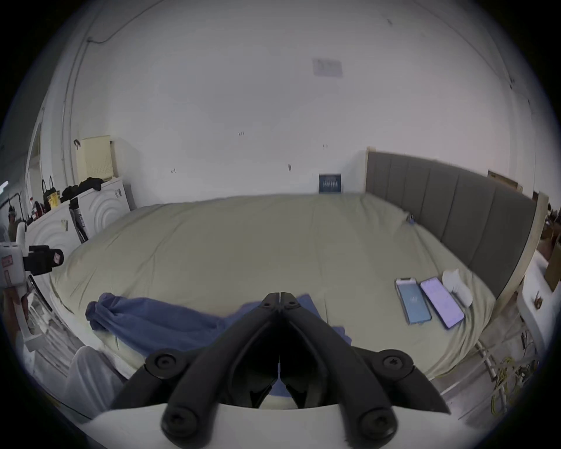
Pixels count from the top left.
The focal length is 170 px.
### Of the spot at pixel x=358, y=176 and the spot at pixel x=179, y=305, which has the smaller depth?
the spot at pixel x=179, y=305

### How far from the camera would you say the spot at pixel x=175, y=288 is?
38 cm

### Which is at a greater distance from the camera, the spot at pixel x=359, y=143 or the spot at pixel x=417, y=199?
the spot at pixel x=359, y=143

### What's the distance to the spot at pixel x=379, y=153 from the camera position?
88 cm

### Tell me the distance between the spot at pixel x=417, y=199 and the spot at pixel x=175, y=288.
96 cm

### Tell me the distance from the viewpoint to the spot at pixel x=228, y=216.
82 cm

